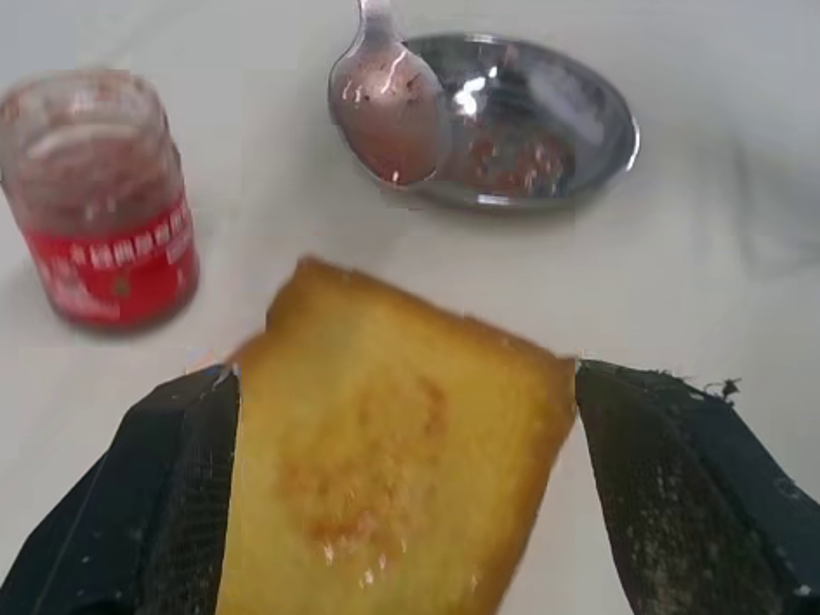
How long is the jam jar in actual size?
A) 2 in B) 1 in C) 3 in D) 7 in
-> C
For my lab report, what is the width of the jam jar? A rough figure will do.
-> 2 in
